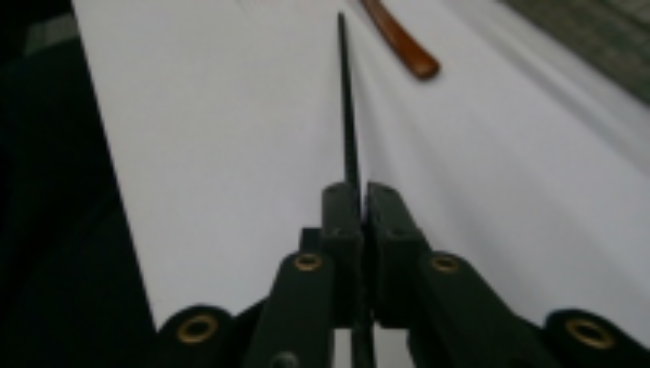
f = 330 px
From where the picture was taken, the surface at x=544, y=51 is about 0.19 metres away.
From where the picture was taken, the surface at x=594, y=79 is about 0.18 metres away.
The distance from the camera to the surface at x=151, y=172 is 0.18 metres.
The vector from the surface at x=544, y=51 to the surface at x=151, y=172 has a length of 0.23 metres.
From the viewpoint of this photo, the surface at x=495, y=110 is 0.18 metres away.
